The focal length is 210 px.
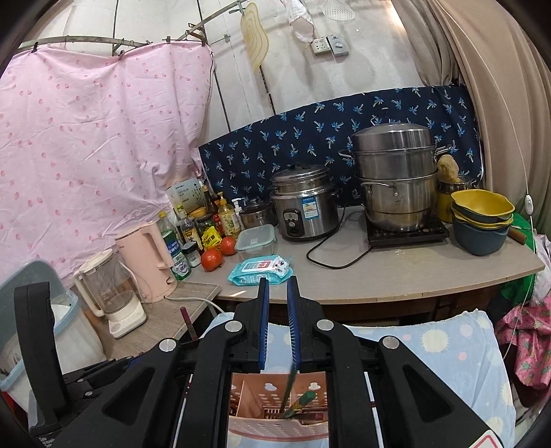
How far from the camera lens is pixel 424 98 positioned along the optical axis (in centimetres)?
62.9

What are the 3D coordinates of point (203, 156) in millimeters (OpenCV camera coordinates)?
(-424, -433, 1125)

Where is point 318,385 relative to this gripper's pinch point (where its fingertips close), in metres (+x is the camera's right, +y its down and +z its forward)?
(0.052, 0.162, 0.090)

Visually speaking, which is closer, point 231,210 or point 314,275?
point 314,275

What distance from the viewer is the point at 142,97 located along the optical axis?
71.4cm

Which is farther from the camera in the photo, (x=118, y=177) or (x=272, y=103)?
(x=272, y=103)

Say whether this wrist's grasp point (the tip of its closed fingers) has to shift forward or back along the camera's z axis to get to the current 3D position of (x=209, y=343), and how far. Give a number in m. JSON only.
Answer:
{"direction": "back", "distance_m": 0.063}

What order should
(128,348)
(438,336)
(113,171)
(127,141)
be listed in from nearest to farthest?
(438,336) → (128,348) → (113,171) → (127,141)

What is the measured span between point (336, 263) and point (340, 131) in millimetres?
585

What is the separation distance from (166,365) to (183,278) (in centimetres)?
78.6

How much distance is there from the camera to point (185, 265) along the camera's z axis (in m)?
0.778

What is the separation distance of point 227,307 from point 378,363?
62.4 centimetres

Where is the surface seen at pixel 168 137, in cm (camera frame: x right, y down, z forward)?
(-53.1, -45.8, 87.3)

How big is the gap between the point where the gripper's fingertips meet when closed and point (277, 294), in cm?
45.3

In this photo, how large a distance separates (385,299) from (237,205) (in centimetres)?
84.4

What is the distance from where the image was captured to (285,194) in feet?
2.479

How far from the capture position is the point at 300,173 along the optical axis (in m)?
0.724

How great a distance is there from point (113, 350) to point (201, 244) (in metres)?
0.610

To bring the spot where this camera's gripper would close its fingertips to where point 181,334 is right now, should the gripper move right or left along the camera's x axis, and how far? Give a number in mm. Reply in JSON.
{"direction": "left", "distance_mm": 242}

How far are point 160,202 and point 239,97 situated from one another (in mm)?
710

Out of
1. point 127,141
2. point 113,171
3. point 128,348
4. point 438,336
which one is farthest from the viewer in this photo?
point 127,141

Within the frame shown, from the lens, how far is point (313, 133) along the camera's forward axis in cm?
88.0

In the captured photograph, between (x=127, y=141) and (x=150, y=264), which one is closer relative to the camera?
(x=150, y=264)

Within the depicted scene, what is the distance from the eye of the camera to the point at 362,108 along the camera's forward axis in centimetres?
75.5

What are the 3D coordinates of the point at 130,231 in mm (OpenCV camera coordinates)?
(-443, -2, 537)

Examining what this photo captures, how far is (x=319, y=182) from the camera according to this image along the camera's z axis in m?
0.740

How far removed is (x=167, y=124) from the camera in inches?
33.25
